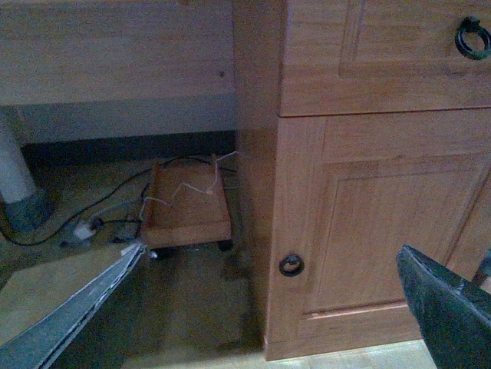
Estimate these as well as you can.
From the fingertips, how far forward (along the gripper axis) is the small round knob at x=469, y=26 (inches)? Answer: 11.8 inches.
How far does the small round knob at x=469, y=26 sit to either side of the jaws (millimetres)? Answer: Right: 235 millimetres.
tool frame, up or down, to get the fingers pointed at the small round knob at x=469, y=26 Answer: Up.
